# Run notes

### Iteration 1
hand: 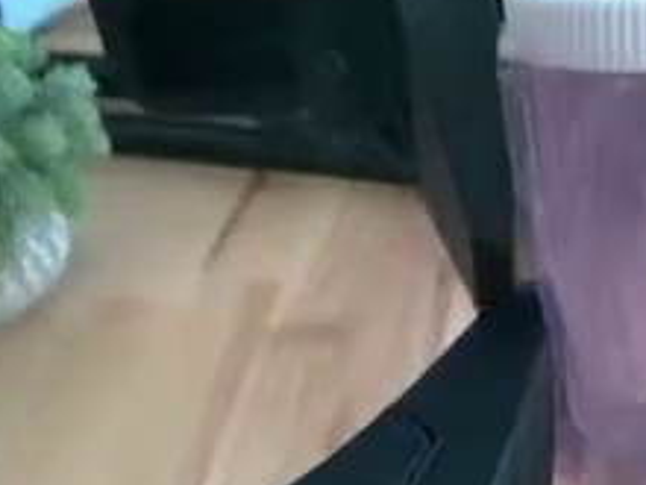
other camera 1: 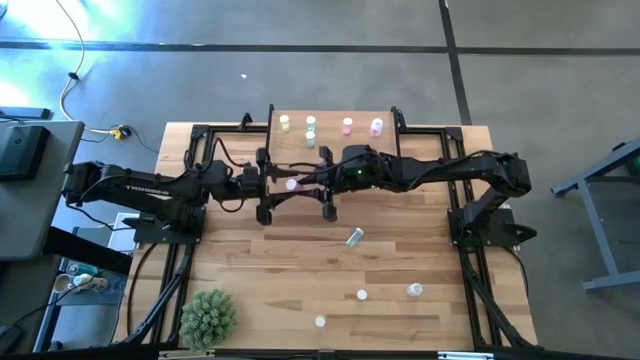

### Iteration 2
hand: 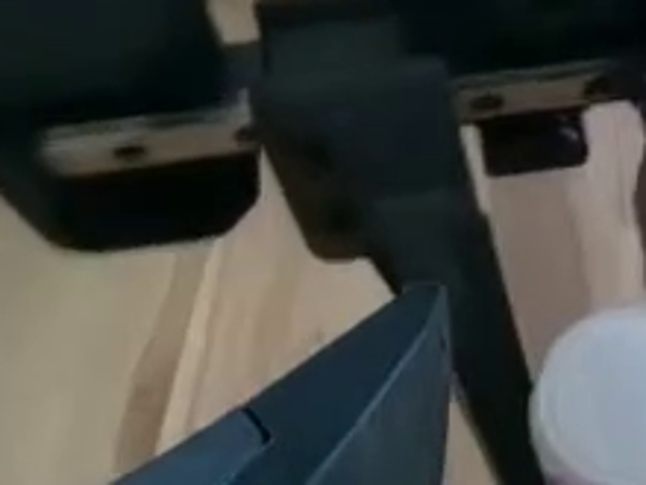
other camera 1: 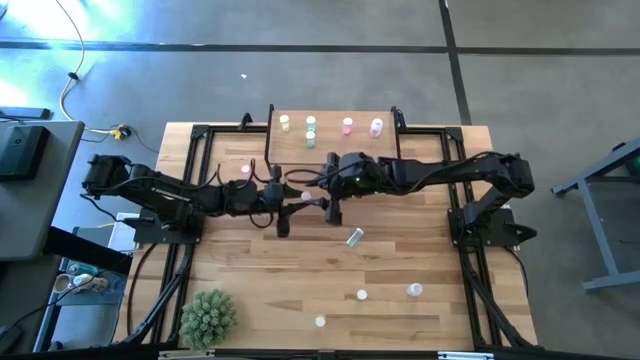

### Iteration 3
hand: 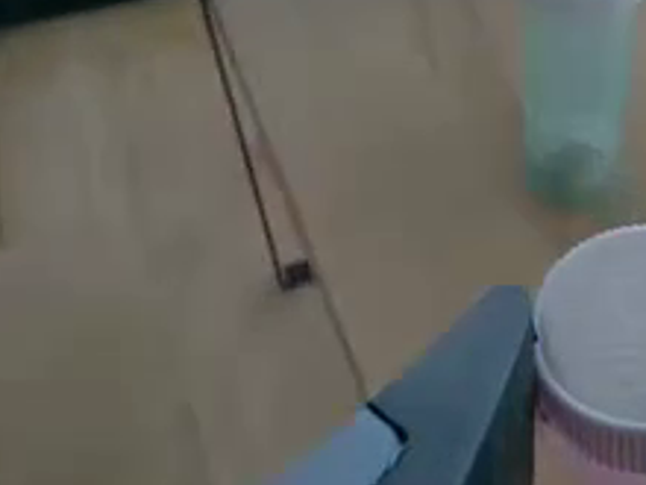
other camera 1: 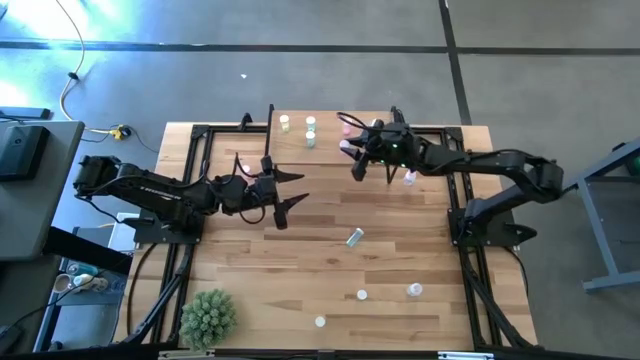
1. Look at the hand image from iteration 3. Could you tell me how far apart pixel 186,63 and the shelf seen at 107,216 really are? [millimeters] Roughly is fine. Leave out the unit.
112
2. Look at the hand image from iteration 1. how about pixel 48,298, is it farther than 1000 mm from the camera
No
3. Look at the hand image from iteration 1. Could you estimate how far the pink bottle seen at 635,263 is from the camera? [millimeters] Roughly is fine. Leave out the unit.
87
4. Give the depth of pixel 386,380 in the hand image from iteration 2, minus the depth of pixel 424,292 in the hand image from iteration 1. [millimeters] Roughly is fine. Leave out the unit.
-411
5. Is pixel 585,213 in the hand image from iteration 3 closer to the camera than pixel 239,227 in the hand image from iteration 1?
Yes
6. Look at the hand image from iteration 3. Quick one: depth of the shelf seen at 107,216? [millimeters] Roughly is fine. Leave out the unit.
457
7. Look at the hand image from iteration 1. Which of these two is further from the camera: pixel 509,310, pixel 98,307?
pixel 98,307
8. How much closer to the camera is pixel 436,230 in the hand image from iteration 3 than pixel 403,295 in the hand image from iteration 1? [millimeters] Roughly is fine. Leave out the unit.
273
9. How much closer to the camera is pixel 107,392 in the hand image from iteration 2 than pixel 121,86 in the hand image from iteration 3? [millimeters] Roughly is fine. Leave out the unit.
122
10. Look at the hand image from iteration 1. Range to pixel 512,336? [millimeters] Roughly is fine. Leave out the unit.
88
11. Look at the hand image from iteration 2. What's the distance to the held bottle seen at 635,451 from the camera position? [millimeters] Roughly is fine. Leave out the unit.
120
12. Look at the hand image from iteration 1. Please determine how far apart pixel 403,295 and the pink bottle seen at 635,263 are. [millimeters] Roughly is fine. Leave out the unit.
407
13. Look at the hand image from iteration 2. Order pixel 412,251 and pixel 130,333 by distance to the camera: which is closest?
pixel 412,251
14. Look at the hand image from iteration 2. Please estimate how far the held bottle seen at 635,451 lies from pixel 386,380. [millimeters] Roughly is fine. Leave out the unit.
54
